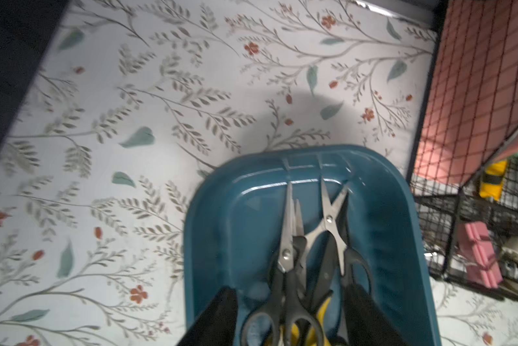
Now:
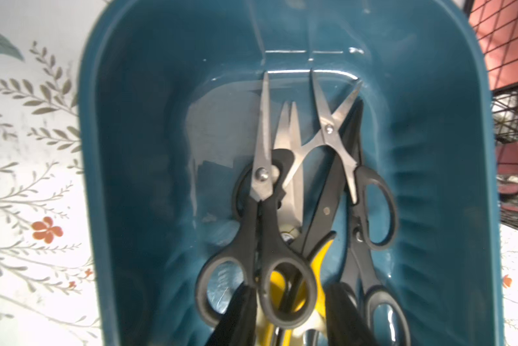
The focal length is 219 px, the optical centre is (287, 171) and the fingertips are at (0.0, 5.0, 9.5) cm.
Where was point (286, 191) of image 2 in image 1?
[302, 266]
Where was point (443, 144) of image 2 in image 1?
[397, 236]
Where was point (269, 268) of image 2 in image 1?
[291, 323]
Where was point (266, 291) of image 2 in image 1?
[288, 339]
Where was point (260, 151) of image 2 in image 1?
[285, 237]
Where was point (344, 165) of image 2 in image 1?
[338, 246]
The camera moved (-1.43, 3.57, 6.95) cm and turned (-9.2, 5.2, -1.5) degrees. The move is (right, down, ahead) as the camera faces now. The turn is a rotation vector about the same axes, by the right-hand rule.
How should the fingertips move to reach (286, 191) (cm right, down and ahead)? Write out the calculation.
Match in image 1: (302, 266)
Lens distortion: small, but non-square pixels can throw off triangulation
Estimated depth ≈ 13.7 cm
Right of the camera = (x − centre x) × depth / focal length = (286 − 287) × 13.7 / 219 = -0.1 cm
Down from the camera = (y − centre y) × depth / focal length = (191 − 171) × 13.7 / 219 = 1.3 cm
Offset = (right, down, depth) − fingertips = (-0.1, 1.3, 13.7) − (0.0, 5.0, 9.5) = (-0.1, -3.7, 4.2) cm
Between the fingers? no
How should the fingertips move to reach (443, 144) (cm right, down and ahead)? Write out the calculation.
Match in image 1: (397, 236)
Lens distortion: small
Corrected for the turn = (397, 236) rotated by (9.2, -5.2, 1.5) degrees = (369, 200)
Shift in x = 369 − 443 = -74 px
Pixels from centre = 369 − 287 = 82 px
Depth = (focal length × move right − pixels from centre × move ahead) / shift = (219 × (-1.43) − 82 × 6.95) / (-74) = (-313.17 − 569.9) / (-74) = -883.07 / (-74) = 11.9 cm
Right of the camera = (x − centre x) × depth / focal length = (443 − 287) × 11.9 / 219 = 8.5 cm
Down from the camera = (y − centre y) × depth / focal length = (144 − 171) × 11.9 / 219 = -1.5 cm
Offset = (right, down, depth) − fingertips = (8.5, -1.5, 11.9) − (0.0, 5.0, 9.5) = (8.5, -6.5, 2.4) cm
Between the fingers? no
